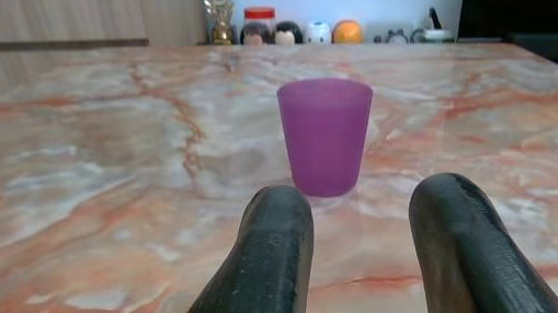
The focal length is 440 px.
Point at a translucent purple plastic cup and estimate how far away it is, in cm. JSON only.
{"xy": [325, 112], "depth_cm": 31.7}
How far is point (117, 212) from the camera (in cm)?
34.4
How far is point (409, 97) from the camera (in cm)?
59.8
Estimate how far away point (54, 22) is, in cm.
97.1
